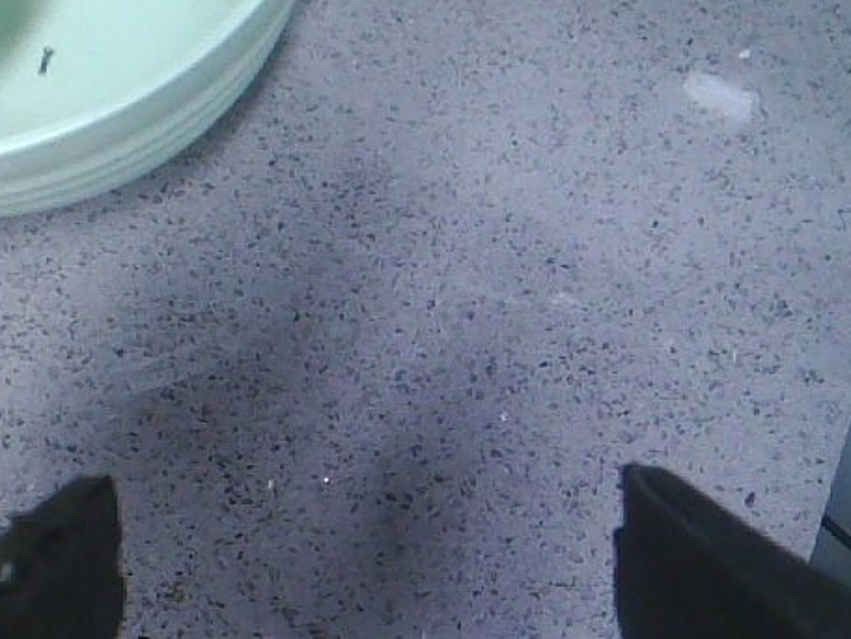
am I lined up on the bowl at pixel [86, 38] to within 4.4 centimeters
No
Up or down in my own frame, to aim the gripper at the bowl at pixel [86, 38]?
Up
